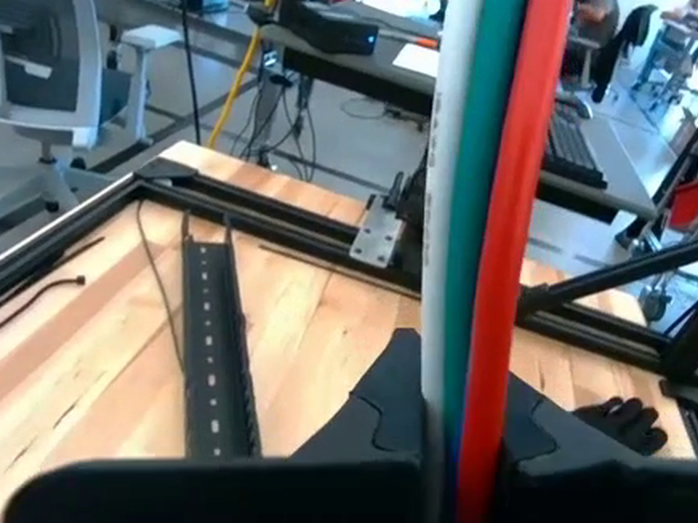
distance from camera to point column 573, row 280 (inches) = 23.6
measured depth of point column 669, row 192 (inches) = 97.9
nearer the camera, point column 581, row 384 or point column 5, row 280 = point column 5, row 280
sensor-to-point column 492, row 499 distance (inches) = 2.6
line length point column 213, row 371 to point column 492, row 499 (inches) = 17.3
distance from camera to point column 213, row 371 (inches) = 18.8
point column 489, row 322 z-depth (inches) = 2.6
